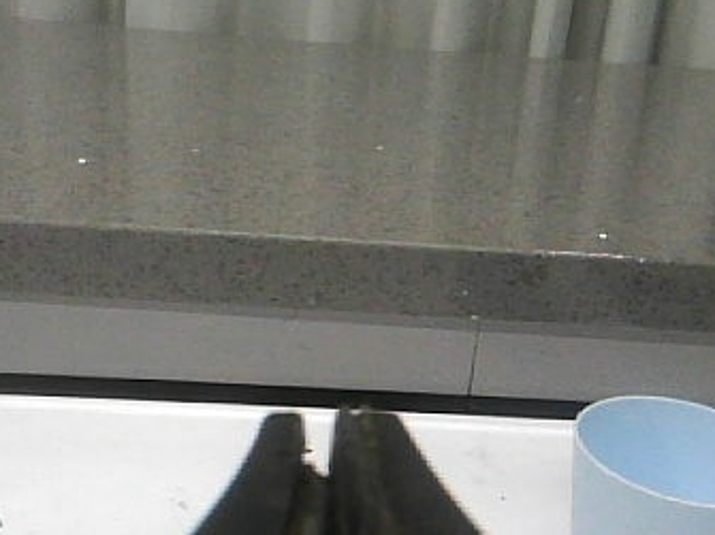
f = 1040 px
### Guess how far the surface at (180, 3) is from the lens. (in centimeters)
About 108.1cm.

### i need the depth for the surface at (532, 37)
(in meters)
About 1.035m.

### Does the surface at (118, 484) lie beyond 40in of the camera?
No.

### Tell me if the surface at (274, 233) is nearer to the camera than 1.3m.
Yes.

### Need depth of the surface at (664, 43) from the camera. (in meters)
About 1.150m.

